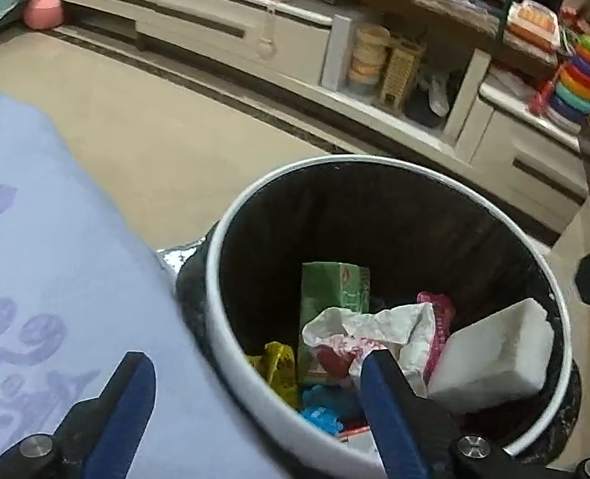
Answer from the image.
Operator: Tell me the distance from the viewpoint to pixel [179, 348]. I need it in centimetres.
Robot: 19.3 cm
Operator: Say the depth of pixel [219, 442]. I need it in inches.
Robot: 6.6 in
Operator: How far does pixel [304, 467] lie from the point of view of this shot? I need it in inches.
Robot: 6.8 in
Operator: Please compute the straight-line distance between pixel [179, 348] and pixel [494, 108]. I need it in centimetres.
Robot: 103.3 cm
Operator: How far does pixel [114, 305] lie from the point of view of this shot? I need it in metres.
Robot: 0.202 m
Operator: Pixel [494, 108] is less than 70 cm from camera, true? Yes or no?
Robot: No
